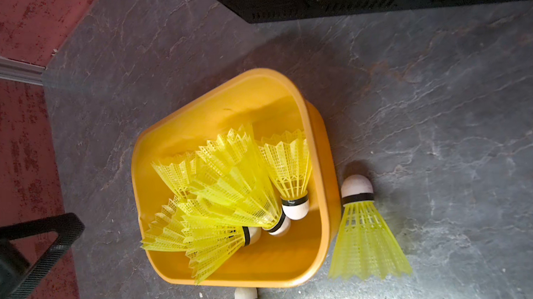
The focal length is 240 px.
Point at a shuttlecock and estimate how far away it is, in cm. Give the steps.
Pixel: (368, 253)
Opposite edges: (370, 276), (372, 187)
Size in the image = sqrt((372 - 370)^2 + (276 - 187)^2) = 89 px
Actual size ≈ 6.7 cm
Distance = focal length * actual size / size in the image = 240 * 6.7 / 89 = 18.1 cm
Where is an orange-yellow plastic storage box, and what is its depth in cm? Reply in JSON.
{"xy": [259, 98], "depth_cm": 22.9}
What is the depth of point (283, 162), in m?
0.199
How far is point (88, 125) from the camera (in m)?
0.487
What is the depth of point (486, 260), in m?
0.177
